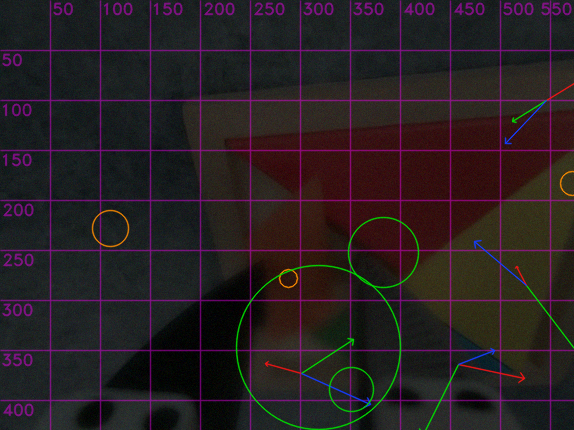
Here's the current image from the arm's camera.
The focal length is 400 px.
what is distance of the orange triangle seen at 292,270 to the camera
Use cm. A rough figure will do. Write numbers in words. twelve centimetres
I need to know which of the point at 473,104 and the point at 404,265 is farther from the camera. the point at 404,265
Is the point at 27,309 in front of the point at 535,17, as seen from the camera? no
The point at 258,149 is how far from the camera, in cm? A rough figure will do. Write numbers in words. ten centimetres
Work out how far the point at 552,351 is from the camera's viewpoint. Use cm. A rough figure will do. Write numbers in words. fourteen centimetres
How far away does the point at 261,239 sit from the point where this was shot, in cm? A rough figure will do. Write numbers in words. twelve centimetres
